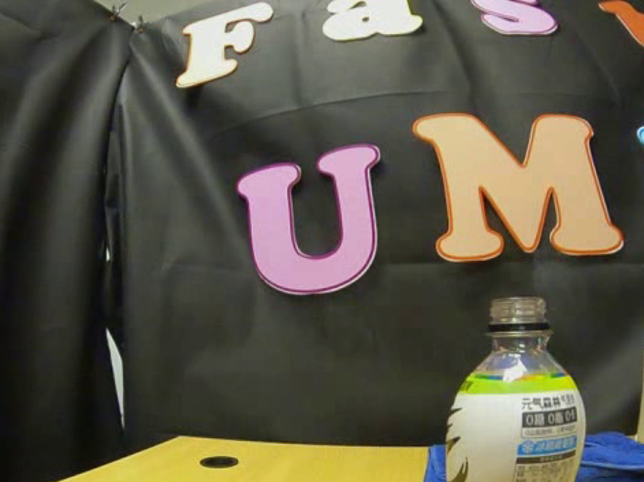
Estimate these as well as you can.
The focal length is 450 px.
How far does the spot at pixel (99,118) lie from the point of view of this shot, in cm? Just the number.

92.7

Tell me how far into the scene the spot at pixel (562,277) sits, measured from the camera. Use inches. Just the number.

28.7

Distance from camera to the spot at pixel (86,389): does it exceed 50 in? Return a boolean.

false

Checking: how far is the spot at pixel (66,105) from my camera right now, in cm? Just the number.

84.4

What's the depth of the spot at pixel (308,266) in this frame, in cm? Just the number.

86.7

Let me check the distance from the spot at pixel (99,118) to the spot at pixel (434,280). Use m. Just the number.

0.849

